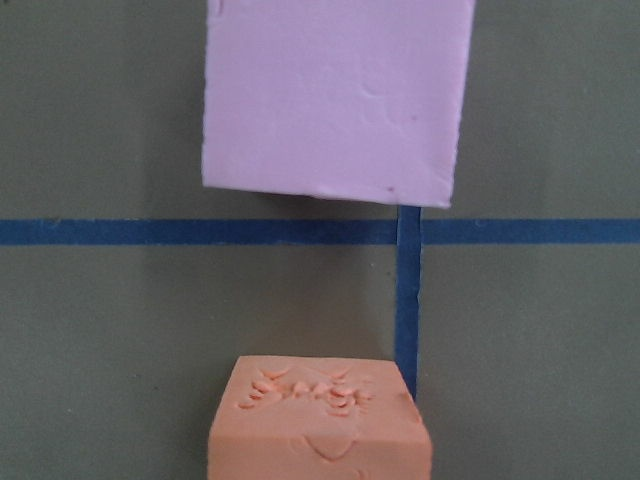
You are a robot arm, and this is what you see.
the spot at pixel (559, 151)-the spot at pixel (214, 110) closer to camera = the spot at pixel (214, 110)
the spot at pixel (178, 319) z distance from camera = 17.9 centimeters
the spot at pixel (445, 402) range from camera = 18.9 centimeters
